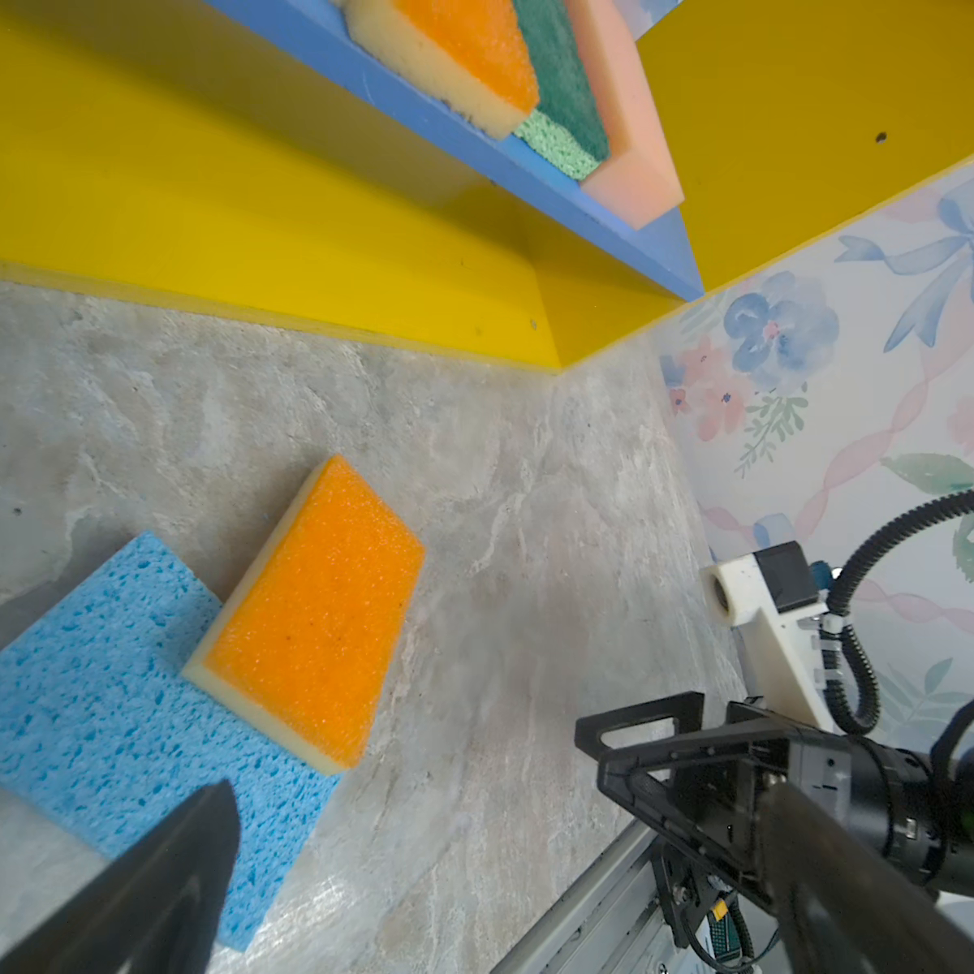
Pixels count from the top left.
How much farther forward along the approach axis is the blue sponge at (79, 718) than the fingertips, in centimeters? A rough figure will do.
Something like 6 cm.

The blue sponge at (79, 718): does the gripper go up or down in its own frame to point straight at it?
In the gripper's frame, the vertical direction toward the blue sponge at (79, 718) is down.

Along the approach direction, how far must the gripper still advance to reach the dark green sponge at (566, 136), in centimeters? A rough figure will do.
Around 20 cm forward.

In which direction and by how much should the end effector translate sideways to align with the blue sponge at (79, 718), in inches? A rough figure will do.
5 in to the left to line up with the blue sponge at (79, 718).

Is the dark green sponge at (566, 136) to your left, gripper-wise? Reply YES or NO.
NO

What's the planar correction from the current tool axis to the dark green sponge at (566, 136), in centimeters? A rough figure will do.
Aligning the claw with the dark green sponge at (566, 136) in the gripper's frame takes 3 cm to the right and 11 cm up.

